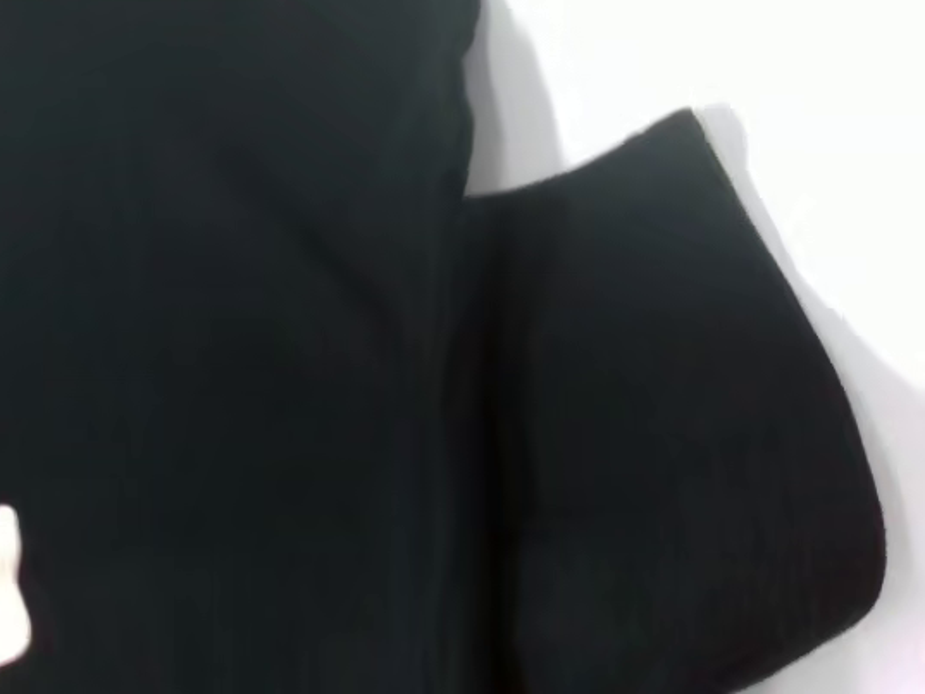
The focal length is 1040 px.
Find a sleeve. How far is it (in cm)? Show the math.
Location: (689, 517)
Opposite edges: (488, 414), (844, 395)
Apparent size = √((844 - 488)² + (414 - 395)²) = 357 px
Real size ≈ 8.1 cm
Distance from the camera = focal length × real size / apparent size = 1040 × 8.1 / 357 = 23.6 cm
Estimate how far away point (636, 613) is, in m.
0.23
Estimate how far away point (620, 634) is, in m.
0.23
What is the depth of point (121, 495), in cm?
31.2
